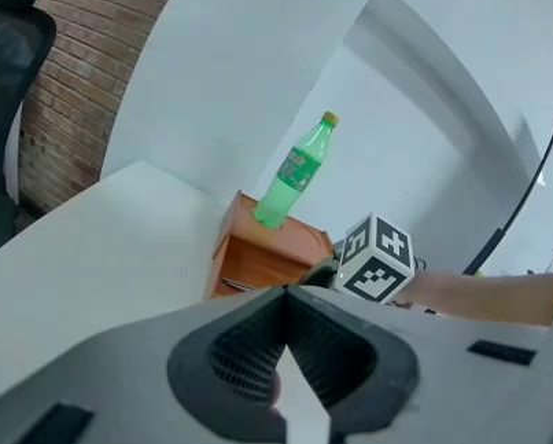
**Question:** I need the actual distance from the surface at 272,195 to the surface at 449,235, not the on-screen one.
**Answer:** 104.9 centimetres

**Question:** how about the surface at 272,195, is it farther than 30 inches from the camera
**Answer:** no

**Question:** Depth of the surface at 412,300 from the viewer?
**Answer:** 25.5 centimetres

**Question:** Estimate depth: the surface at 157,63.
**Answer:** 35.5 centimetres

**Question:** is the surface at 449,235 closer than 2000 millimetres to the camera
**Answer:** yes

